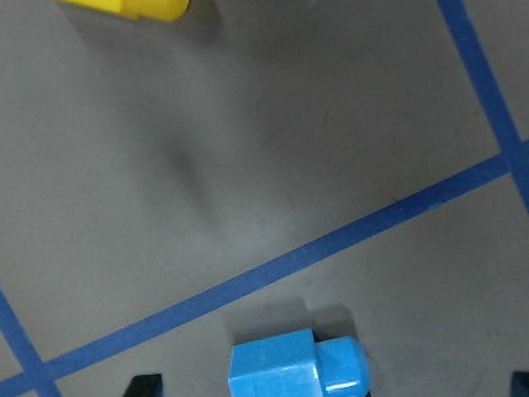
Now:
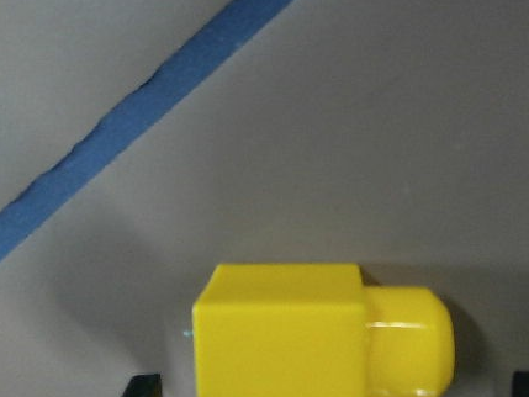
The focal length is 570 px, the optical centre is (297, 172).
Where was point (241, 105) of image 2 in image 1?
out of view
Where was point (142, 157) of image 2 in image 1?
out of view
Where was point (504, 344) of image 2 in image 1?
out of view
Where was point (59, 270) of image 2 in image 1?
out of view
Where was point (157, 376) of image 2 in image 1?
on the gripper
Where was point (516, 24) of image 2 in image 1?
out of view
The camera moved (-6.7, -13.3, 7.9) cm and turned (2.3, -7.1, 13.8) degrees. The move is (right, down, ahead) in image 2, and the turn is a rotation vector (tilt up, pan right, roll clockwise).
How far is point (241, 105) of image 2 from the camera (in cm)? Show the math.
In image 1: out of view, so can't triangulate
Depth by eye ≈ 14.6 cm
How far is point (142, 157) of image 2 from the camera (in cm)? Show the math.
In image 1: out of view, so can't triangulate
Depth by eye ≈ 15.0 cm
